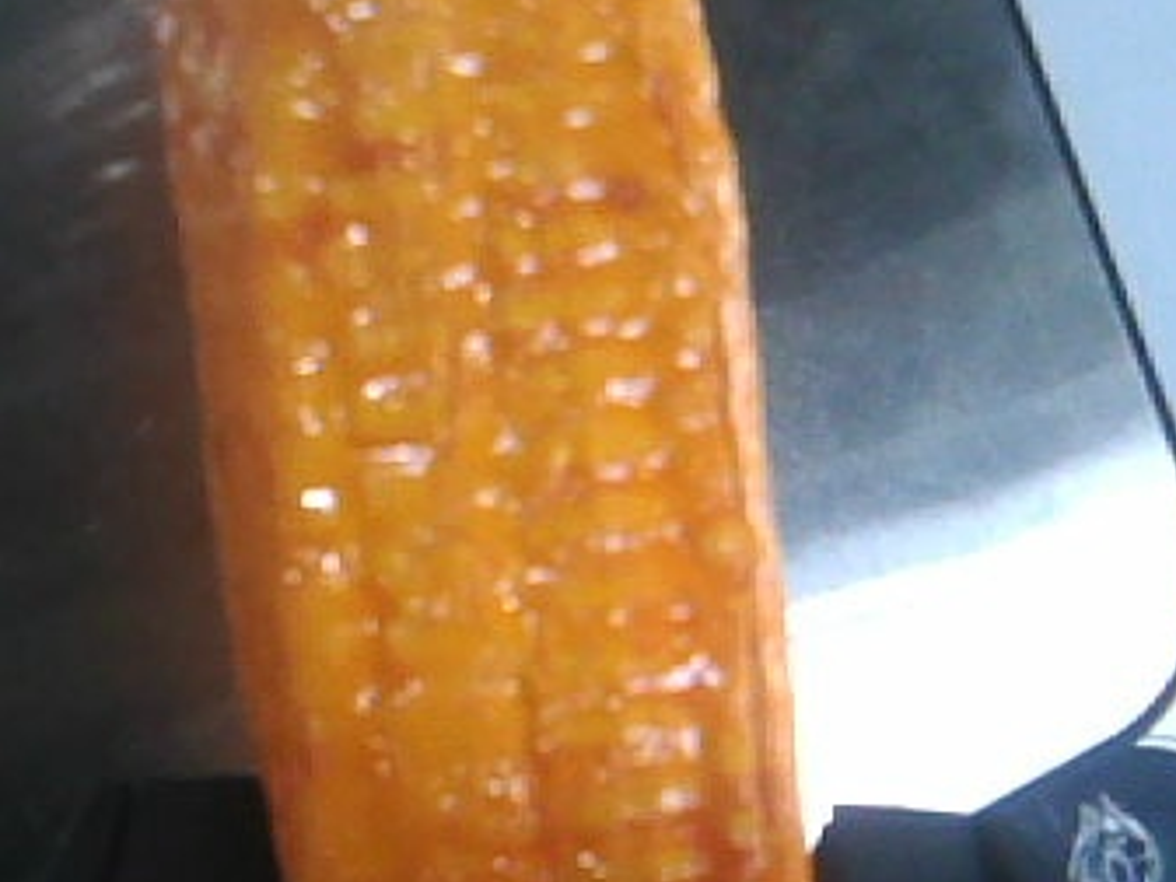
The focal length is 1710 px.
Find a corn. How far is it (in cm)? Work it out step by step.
Location: (460, 222)
Edges: (232, 616), (775, 551)
Size in the image = √((775 - 232)² + (616 - 551)²) = 547 px
Real size ≈ 3.1 cm
Depth = focal length × real size / size in the image = 1710 × 3.1 / 547 = 9.7 cm
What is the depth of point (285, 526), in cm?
9.3
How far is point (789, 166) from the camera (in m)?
0.169
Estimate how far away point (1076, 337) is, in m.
0.179
